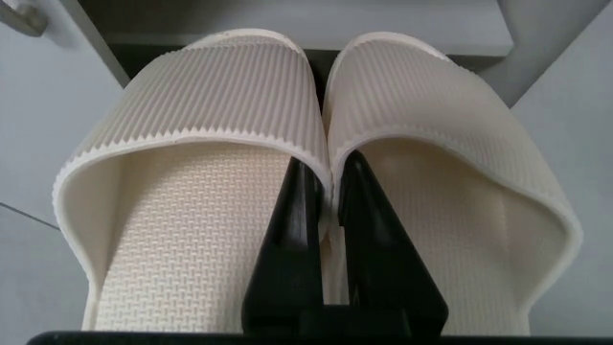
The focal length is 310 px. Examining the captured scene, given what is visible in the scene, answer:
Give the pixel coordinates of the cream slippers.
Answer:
(192, 125)

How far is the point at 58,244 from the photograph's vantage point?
76.8 centimetres
